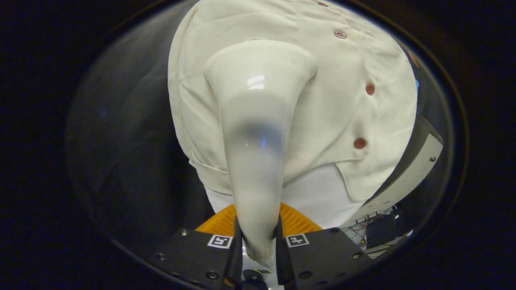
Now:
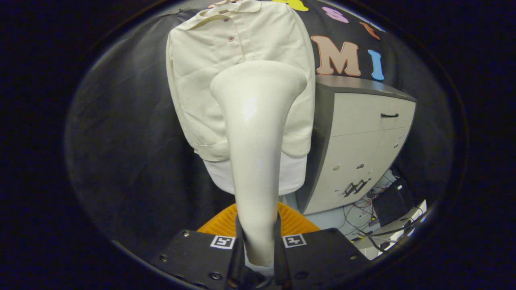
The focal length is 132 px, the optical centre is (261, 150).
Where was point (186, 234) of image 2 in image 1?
on the gripper
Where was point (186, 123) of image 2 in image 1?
[181, 112]
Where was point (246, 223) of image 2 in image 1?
moved
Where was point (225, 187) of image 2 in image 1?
hidden
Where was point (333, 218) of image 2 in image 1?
hidden
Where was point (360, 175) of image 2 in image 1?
[379, 208]
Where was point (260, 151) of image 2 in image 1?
moved
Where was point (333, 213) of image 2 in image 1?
hidden
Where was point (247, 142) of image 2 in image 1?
moved
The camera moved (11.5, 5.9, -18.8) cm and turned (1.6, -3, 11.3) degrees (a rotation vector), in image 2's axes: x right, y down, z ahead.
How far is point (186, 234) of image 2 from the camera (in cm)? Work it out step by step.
Same point in image 1: it moves with the camera, so can't triangulate
Depth ≈ 6.0 cm
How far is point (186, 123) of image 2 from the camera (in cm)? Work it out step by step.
Same point in image 1: (181, 112)
Lens distortion: too large to triangulate
Depth ≈ 34.0 cm
